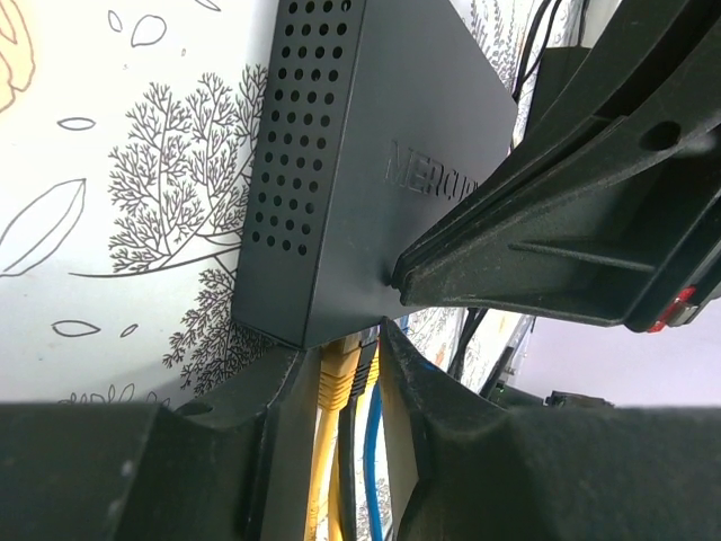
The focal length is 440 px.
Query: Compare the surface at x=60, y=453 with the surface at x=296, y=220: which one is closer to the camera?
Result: surface at x=60, y=453
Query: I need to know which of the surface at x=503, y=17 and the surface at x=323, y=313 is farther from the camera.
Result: surface at x=503, y=17
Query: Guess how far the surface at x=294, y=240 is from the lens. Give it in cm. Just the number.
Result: 10.7
